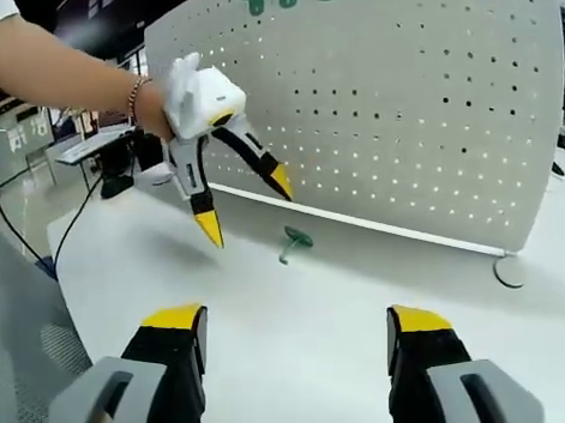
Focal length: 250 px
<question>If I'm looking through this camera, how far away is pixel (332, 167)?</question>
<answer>~32.4 cm</answer>
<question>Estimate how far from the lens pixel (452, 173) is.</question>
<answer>~23.4 cm</answer>
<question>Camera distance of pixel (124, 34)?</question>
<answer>~50.4 cm</answer>
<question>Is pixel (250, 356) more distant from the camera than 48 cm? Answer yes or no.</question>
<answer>no</answer>
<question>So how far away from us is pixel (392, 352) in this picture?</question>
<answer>~7.9 cm</answer>
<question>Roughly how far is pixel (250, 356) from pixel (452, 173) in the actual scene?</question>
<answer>~27.7 cm</answer>
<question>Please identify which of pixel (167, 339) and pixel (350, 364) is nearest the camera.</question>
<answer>pixel (167, 339)</answer>
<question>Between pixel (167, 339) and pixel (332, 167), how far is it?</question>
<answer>~29.0 cm</answer>
